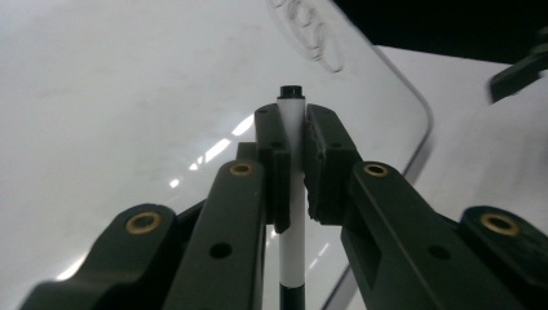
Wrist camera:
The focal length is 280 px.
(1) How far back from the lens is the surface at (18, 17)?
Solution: about 18.0 cm
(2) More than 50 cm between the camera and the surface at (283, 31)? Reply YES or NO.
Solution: NO
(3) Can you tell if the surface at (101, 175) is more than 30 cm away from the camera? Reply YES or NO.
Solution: NO
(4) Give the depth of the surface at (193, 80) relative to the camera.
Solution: about 21.1 cm
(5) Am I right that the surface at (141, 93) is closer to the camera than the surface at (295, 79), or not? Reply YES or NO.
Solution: YES
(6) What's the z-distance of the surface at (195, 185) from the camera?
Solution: about 18.7 cm
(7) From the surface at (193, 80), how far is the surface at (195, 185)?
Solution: about 8.1 cm
